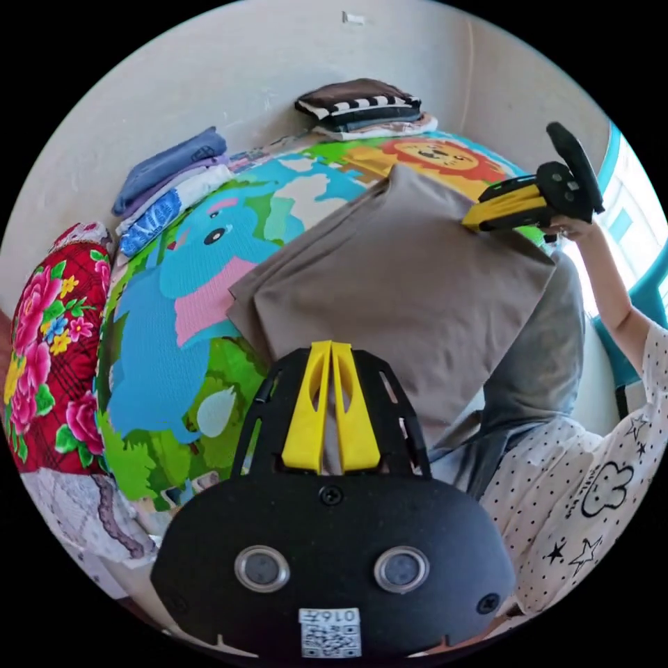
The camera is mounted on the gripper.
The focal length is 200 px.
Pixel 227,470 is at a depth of 183 mm.
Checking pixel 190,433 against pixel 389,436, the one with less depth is pixel 389,436.
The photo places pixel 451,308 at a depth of 205 mm.
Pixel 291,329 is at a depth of 213 mm.
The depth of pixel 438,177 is 326 mm.
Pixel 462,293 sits 210 mm from the camera.
